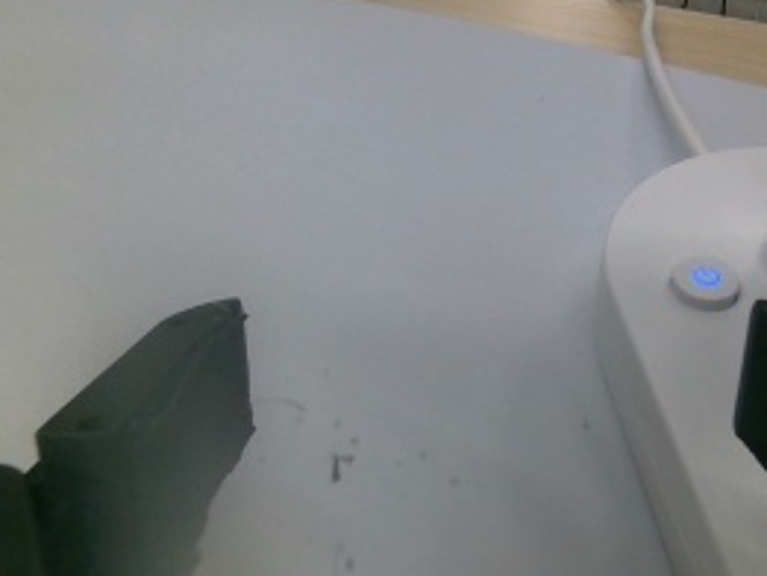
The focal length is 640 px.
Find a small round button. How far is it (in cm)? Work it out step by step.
Position in the image: (703, 280)
Endpoints: (671, 285), (739, 285)
Apparent span = 739 - 671 = 68 px
Actual span ≈ 1.5 cm
Depth = focal length * actual span / apparent span = 640 * 1.5 / 68 = 14.1 cm
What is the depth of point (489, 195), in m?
0.229
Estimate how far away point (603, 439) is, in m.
0.159
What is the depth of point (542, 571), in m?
0.138
